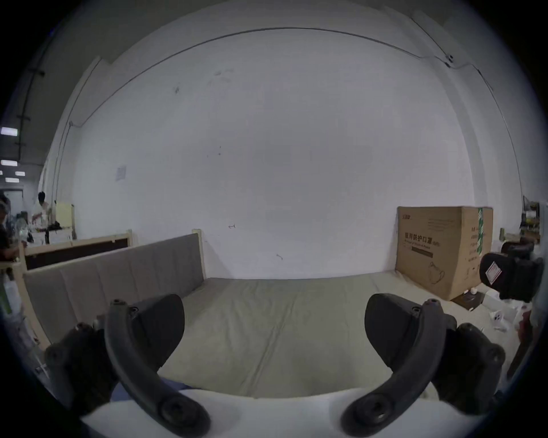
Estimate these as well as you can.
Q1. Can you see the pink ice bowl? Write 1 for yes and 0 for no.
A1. 0

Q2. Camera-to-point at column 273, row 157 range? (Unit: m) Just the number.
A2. 1.086

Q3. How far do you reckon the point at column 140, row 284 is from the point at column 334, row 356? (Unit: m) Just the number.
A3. 0.825

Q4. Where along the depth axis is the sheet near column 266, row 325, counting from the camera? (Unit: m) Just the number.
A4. 0.595

